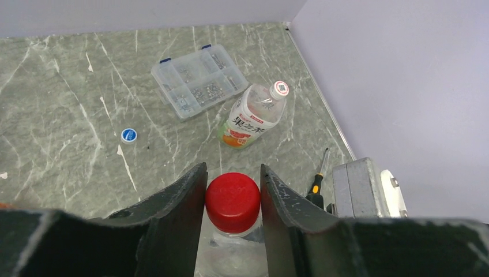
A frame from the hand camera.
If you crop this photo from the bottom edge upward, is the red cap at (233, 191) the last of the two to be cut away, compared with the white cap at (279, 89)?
no
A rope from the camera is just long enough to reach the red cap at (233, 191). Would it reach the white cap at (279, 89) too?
no
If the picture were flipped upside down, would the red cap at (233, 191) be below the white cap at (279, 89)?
no
